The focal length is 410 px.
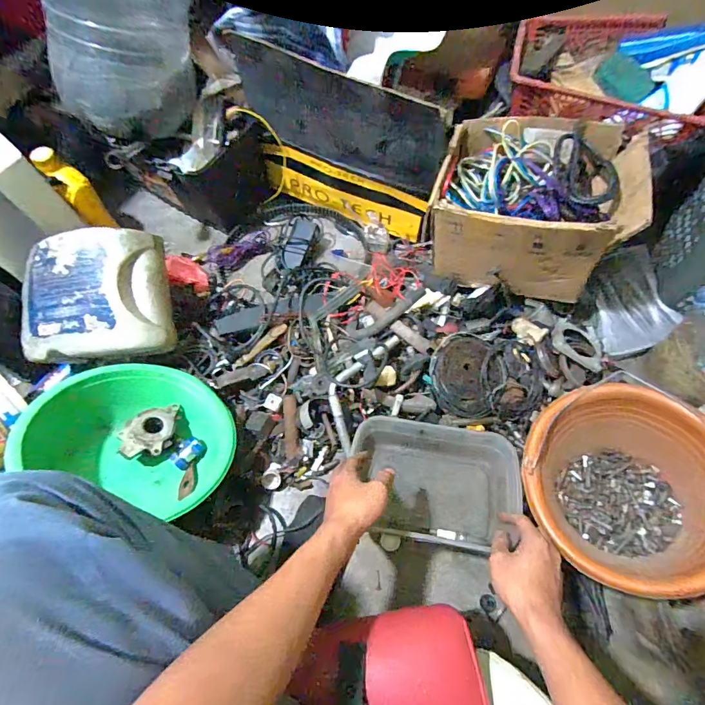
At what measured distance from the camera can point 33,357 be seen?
2.128 feet

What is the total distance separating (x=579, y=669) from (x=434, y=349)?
441mm

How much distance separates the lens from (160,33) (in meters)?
0.72

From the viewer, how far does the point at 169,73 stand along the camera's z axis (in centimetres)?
75.9

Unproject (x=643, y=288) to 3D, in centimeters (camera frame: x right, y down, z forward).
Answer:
(57.5, -12.7, 81.9)

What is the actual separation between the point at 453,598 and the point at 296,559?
1.219 feet

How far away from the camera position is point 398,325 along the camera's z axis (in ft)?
2.35

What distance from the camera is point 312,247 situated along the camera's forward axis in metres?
0.89

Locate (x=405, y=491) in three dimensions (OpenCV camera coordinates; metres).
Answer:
(0.082, 0.218, 0.650)

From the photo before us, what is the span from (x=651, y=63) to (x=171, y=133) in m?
0.89

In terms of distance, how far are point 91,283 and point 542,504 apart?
2.403 feet

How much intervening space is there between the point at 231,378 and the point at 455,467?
0.41 metres

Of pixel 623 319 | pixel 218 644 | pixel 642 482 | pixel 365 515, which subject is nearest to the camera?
pixel 218 644

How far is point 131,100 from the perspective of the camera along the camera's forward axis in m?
0.75

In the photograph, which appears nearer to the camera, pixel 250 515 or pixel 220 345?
pixel 250 515

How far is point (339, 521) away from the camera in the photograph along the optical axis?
1.431ft

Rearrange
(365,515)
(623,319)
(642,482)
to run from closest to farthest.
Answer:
(365,515) < (642,482) < (623,319)

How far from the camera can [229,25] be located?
679mm

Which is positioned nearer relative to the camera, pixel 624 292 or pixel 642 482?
pixel 642 482

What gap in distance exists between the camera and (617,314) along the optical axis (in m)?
0.82

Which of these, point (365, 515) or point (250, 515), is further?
point (250, 515)

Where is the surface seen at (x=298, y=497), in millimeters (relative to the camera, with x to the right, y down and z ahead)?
(-93, 249, 709)

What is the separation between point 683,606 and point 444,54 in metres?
0.99
